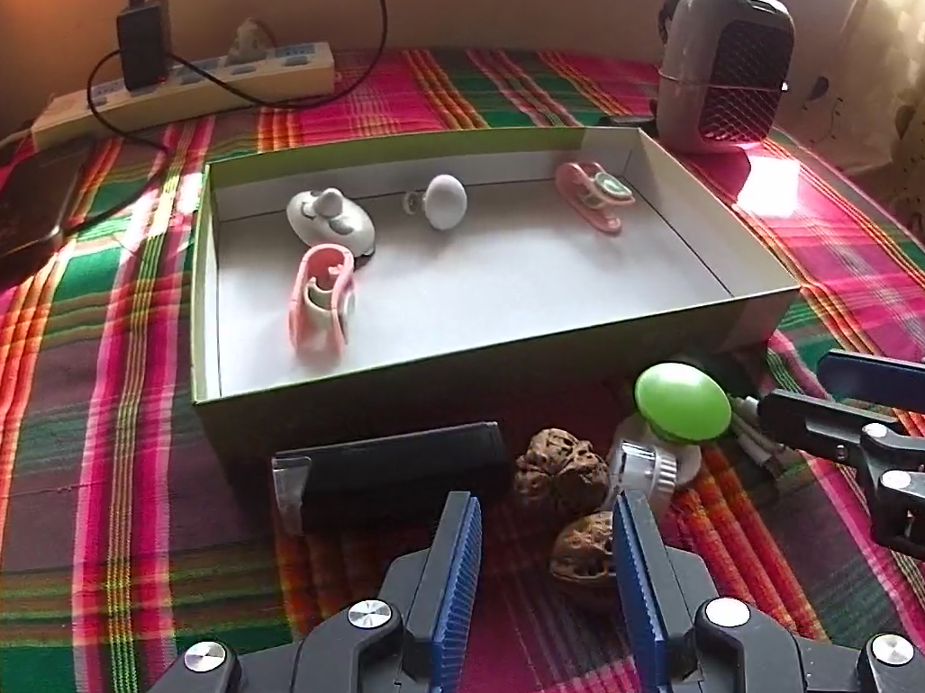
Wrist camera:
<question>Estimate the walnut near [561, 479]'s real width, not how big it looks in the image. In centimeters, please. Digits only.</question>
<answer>2.6</answer>
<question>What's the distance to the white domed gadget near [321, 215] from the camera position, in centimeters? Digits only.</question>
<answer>21.9</answer>
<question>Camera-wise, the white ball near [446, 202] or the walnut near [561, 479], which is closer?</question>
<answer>walnut</answer>
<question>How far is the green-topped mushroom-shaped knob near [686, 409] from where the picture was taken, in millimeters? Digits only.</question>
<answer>172</answer>
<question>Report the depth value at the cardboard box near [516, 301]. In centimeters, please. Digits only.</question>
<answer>23.7</answer>
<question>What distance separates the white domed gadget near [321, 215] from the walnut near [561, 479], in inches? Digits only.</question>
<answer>6.1</answer>
